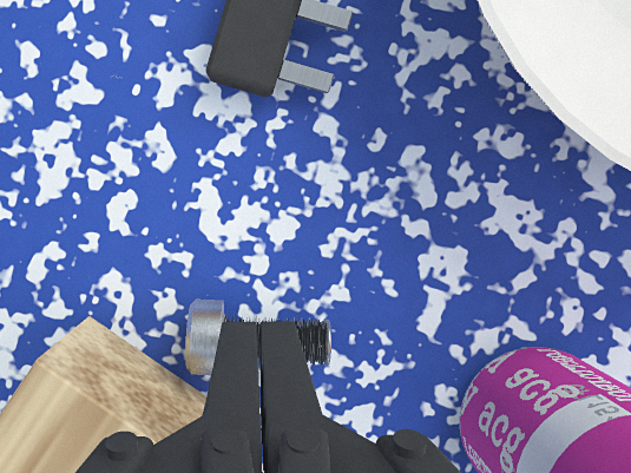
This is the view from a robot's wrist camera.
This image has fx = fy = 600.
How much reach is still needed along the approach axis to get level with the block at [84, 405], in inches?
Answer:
1.1 in.
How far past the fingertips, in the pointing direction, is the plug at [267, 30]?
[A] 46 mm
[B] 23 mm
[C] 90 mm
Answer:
C
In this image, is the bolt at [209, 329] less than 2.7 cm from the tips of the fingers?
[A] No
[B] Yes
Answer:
A
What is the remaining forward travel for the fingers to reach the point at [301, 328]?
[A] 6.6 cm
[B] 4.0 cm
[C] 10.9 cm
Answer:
A
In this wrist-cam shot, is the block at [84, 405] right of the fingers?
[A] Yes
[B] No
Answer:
B
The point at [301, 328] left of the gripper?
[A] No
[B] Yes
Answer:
A
